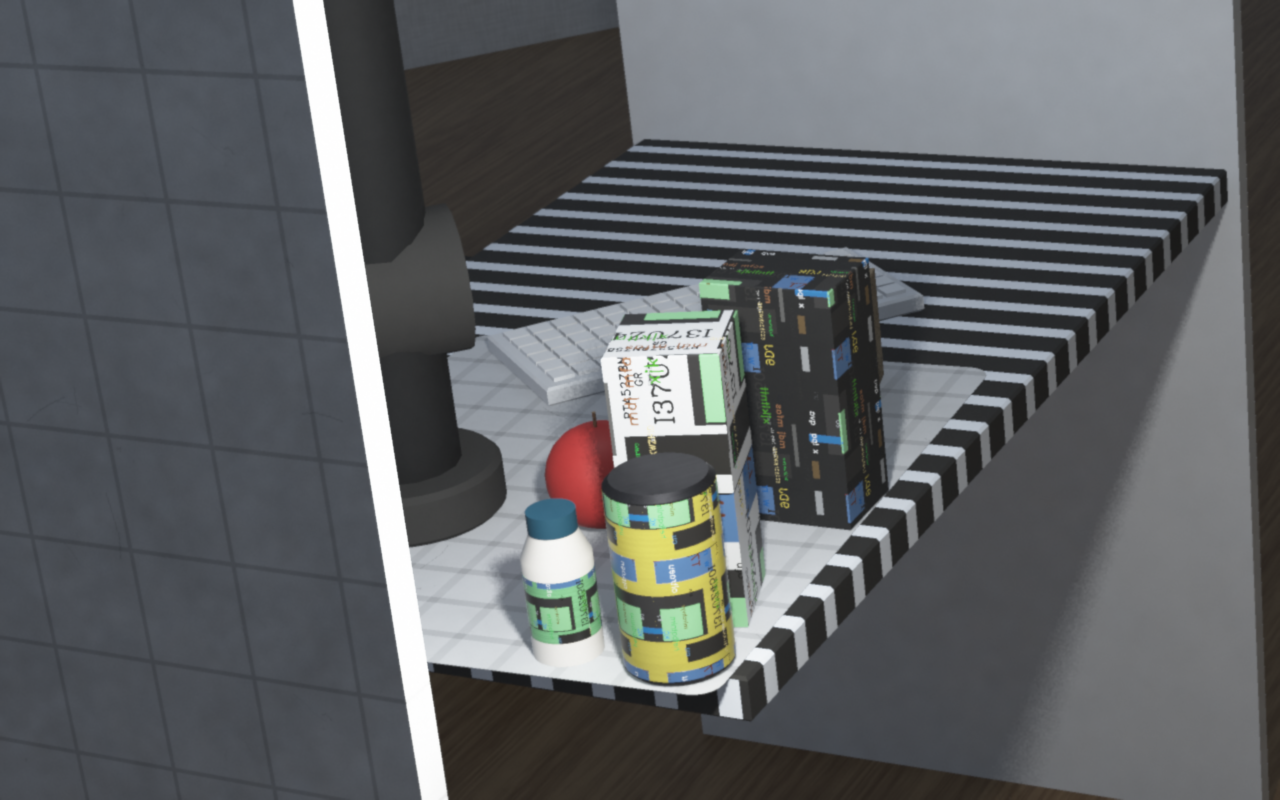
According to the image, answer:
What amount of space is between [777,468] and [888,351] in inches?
11.48

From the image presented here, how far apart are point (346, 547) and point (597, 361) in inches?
31.98

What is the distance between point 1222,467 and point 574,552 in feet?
3.20

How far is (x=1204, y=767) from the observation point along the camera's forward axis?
2.67m

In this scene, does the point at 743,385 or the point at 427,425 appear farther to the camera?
the point at 427,425

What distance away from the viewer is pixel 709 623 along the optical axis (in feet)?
5.58

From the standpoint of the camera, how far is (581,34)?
536.4cm

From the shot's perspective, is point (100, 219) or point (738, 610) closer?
point (100, 219)

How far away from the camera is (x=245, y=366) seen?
1.33 m

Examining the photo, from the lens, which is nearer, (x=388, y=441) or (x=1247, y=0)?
(x=388, y=441)

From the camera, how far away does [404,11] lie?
17.201 ft

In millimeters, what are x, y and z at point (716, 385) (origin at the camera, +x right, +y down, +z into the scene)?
(44, -8, 1711)

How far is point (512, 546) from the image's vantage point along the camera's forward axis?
191.3 cm

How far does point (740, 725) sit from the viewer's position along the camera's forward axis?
9.519 ft

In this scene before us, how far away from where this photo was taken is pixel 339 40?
5.997 feet

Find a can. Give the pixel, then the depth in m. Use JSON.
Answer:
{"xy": [669, 568], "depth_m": 1.679}

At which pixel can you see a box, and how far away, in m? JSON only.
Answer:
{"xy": [808, 382], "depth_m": 1.849}

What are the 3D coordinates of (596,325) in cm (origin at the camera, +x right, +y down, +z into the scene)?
(-3.2, -5.6, 221.6)

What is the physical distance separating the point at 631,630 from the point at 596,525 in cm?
20.5
